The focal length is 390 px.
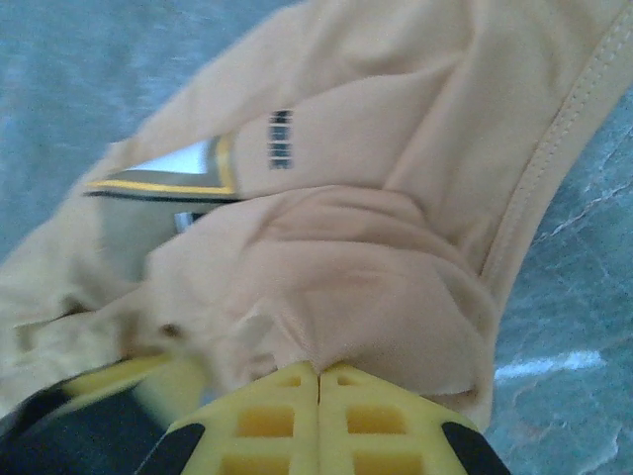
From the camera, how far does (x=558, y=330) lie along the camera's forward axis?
0.505ft

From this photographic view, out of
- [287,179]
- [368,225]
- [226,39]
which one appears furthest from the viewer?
[226,39]

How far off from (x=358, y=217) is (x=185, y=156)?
0.284 feet

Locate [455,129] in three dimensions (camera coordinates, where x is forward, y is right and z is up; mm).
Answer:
(139, 49, 38)

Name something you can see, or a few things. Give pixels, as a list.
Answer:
- cloth [346, 267]

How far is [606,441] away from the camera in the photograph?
0.156 meters

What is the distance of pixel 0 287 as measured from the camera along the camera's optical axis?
256 millimetres

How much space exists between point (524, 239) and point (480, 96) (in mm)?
55

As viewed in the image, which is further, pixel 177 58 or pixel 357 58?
pixel 177 58

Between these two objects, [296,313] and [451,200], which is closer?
[296,313]

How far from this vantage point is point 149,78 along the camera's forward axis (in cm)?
21.5

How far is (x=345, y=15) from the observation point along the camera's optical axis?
0.500 feet

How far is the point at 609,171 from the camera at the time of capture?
13.5 centimetres

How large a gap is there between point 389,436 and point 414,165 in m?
0.103

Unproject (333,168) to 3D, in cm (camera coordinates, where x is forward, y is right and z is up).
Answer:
(15.1, 0.5, 2.6)

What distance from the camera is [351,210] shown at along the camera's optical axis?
0.139 m

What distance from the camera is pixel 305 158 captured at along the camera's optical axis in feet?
0.502

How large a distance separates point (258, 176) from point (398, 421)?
0.370 feet
